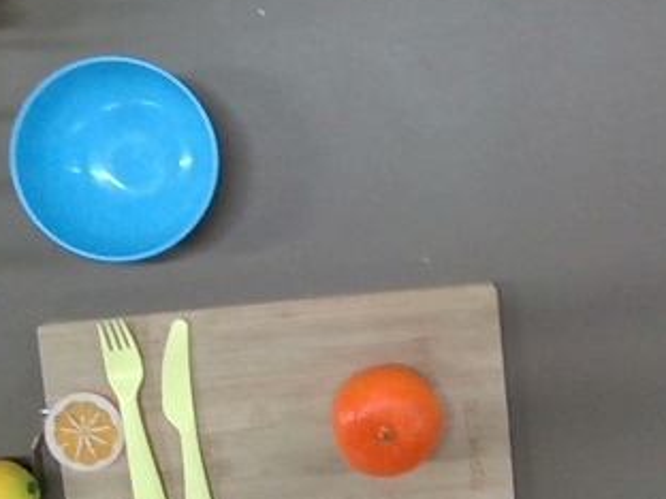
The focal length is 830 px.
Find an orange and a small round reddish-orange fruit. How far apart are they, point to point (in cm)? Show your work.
Orange: pixel (84, 431), depth ≈ 59.0 cm
Small round reddish-orange fruit: pixel (389, 414), depth ≈ 54.4 cm
Difference across the image ≈ 22.5 cm
Depth difference = 59.0 - 54.4 = 4.6 cm
Straight-line distance = √(difference across the image² + depth difference²) = √(22.5² + 4.6²) = 23.0 cm
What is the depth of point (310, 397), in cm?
60.0
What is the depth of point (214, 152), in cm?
55.2
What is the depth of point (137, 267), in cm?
60.1
